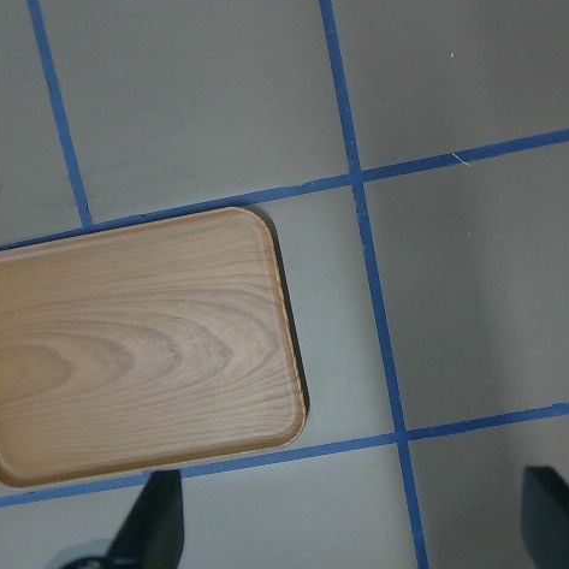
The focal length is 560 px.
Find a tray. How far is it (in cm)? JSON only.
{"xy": [128, 341], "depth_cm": 51.4}
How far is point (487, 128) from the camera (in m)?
0.48
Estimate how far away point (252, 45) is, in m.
0.47
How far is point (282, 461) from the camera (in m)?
0.53
